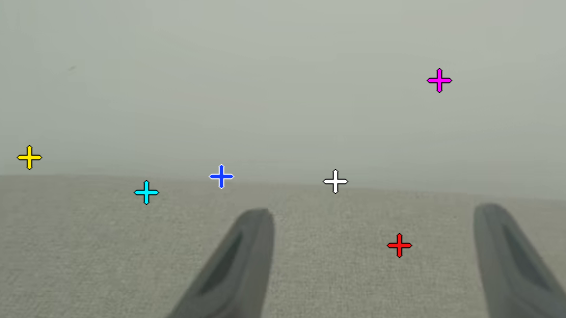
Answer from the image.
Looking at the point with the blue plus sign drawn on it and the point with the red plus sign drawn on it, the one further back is the point with the blue plus sign drawn on it.
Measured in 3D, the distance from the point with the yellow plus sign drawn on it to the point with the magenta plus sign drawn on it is 50.9 centimetres.
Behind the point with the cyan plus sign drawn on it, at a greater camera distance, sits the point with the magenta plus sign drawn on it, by 11.0 centimetres.
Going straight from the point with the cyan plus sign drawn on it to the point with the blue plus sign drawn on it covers 20.4 centimetres.
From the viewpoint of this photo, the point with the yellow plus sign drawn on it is 70.2 centimetres away.
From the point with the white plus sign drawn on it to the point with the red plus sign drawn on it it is 28.5 centimetres.
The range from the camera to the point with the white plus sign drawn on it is 66.5 centimetres.
